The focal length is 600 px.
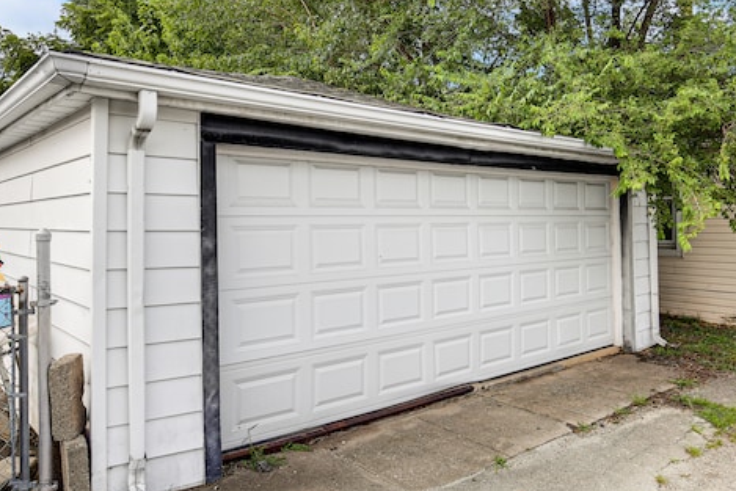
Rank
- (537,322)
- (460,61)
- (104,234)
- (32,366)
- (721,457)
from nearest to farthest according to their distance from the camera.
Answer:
(104,234)
(721,457)
(32,366)
(537,322)
(460,61)

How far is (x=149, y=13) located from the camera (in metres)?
14.8

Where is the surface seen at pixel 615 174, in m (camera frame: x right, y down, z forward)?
(2.82, -0.80, 6.65)

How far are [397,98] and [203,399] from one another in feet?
24.0

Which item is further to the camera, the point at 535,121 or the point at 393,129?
the point at 535,121

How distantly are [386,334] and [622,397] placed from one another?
2.14 metres

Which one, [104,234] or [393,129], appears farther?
[393,129]

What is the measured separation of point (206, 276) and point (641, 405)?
364 centimetres

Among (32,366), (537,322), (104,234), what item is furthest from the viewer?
(537,322)

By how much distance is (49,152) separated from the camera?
4.04 m

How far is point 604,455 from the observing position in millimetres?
3898

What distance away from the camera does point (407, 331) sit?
487 centimetres

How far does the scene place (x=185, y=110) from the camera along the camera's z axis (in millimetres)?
3457

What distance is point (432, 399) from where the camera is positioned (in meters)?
4.96

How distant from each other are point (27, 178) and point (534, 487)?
420 centimetres

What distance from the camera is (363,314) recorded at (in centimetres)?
460

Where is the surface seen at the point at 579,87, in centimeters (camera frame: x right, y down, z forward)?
(221, -165, 606)

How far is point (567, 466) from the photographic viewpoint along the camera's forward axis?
12.3 ft

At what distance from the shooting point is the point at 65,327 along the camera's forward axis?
3.73 metres

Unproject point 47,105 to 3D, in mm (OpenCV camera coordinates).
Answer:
(-1826, -802, 3454)

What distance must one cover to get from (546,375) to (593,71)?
3.63 metres

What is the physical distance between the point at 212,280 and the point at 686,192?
4080 mm

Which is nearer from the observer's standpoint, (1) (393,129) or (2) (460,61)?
(1) (393,129)
